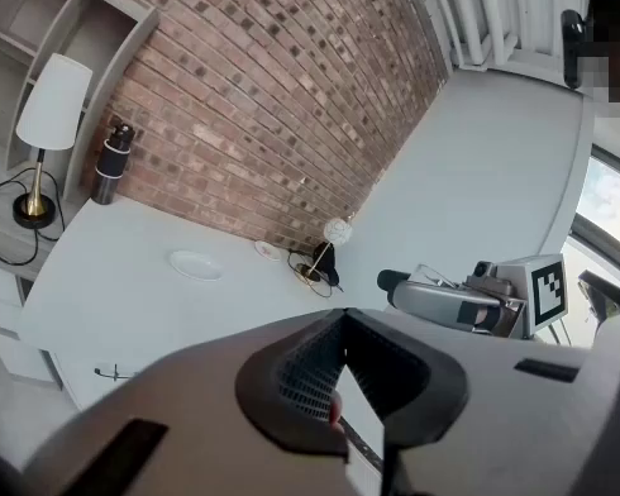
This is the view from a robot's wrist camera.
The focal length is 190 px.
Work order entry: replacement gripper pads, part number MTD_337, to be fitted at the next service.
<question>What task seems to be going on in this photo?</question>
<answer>A gripper seems to be held over a white counter, perhaps to handle the items on it, but the exact task isn't clear.</answer>
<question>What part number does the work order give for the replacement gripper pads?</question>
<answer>MTD_337</answer>
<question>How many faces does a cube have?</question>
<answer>Six faces</answer>
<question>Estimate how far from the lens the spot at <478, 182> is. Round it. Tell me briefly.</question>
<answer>Maybe 32 inches.</answer>
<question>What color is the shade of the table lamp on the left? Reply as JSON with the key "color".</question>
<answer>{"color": "white"}</answer>
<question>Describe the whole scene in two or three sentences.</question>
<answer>A wide-angle, tilted view shows white counters meeting in a corner against a brick wall, with a gripper in the foreground. A lamp and a dark bottle stand on the left, while pale dishes and a small lamp-like item with a round white top sit farther along. Another gripper-like device with a black-and-white square marker is on the right, near a window.</answer>
